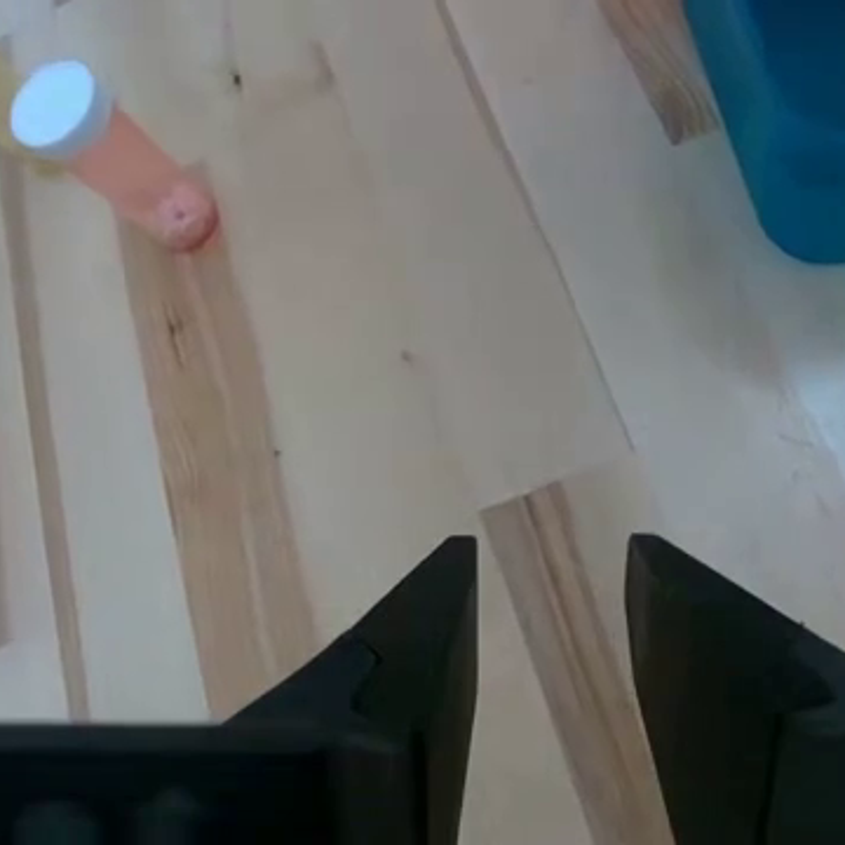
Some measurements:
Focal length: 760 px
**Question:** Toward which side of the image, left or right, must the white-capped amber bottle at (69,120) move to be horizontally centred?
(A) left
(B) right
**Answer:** B

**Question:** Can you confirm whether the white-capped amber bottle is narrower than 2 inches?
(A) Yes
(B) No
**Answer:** A

